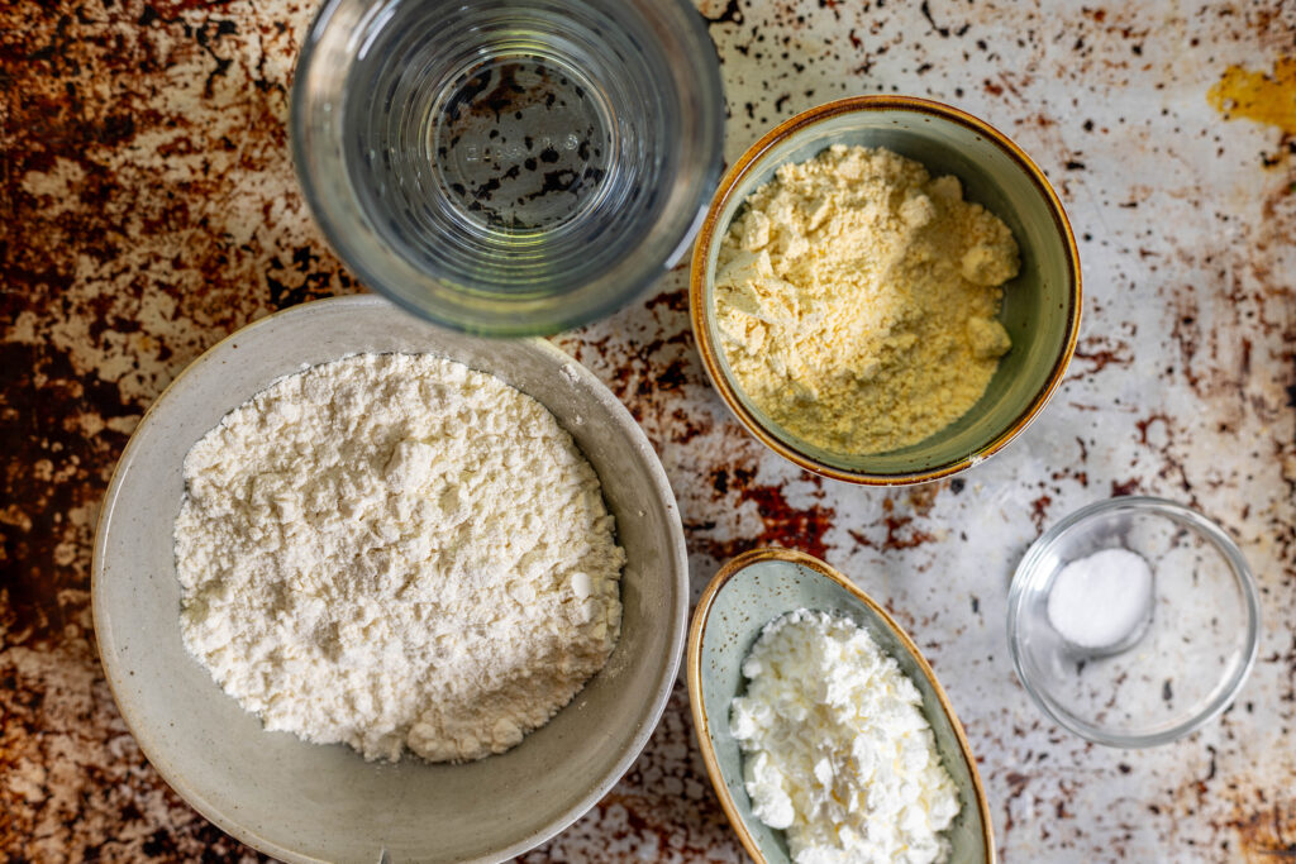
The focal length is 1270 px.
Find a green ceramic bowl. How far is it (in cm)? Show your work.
Location: (1024, 294)
Edge pixels: (825, 108), (1009, 438)
Apparent size = sqrt((1009 - 825)^2 + (438 - 108)^2) = 378 px
True size ≈ 9.8 cm
Distance from the camera = focal length * true size / apparent size = 1270 * 9.8 / 378 = 32.9 cm
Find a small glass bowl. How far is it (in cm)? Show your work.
Location: (1158, 648)
Edge pixels: (1049, 715), (1229, 539)
Apparent size = sqrt((1229 - 1049)^2 + (715 - 539)^2) = 252 px
True size ≈ 7.3 cm
Distance from the camera = focal length * true size / apparent size = 1270 * 7.3 / 252 = 36.8 cm
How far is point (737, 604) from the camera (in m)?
0.342
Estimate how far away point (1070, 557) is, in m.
0.365
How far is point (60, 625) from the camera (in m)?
0.346
